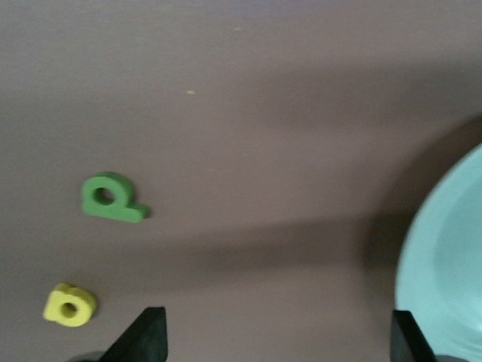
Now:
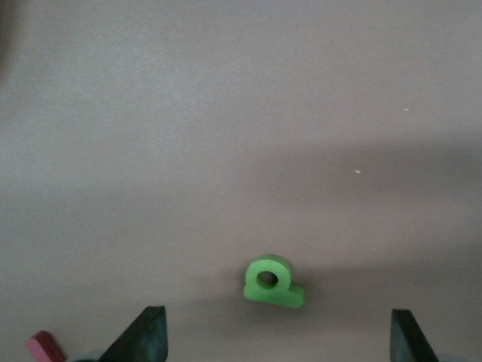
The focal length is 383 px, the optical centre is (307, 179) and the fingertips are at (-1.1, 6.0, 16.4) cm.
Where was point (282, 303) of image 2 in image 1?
[119, 219]
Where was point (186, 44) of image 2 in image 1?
out of view
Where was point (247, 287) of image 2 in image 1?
[84, 202]
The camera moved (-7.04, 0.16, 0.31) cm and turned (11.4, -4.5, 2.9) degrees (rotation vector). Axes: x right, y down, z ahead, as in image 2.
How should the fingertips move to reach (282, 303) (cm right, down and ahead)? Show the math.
Match in image 1: (119, 219)
Lens distortion: small
Corrected for the turn = (119, 219) rotated by (-11.4, 4.5, -2.9) degrees = (152, 305)
Disparity in x = 152 - 282 = -130 px
Pixels from centre = 152 - 307 = -155 px
Depth = (focal length × move right - pixels from centre × move ahead) / disparity = (383 × (-7.04) - (-155) × 0.31) / (-130) = (-2696.32 - (-48.05)) / (-130) = -2648.27 / (-130) = 20.4 cm
Right of the camera = (x - centre x) × depth / focal length = (282 - 307) × 20.4 / 383 = -1.3 cm
Down from the camera = (y - centre y) × depth / focal length = (303 - 179) × 20.4 / 383 = 6.6 cm
From the fingertips = (right, down, depth) - fingertips = (-1.3, 6.6, 20.4) - (-1.1, 6.0, 16.4) = (-0.2, 0.6, 4.0) cm
Between the fingers? no
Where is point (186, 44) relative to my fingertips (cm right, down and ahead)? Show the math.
Match in image 1: out of view, so can't triangulate
Depth ≈ 19.1 cm
Right of the camera = (x - centre x) × depth / focal length = (186 - 307) × 19.1 / 383 = -6.0 cm
Down from the camera = (y - centre y) × depth / focal length = (44 - 179) × 19.1 / 383 = -6.7 cm
From the fingertips = (right, down, depth) - fingertips = (-6.0, -6.7, 19.1) - (-1.1, 6.0, 16.4) = (-4.9, -12.7, 2.7) cm
Between the fingers? no
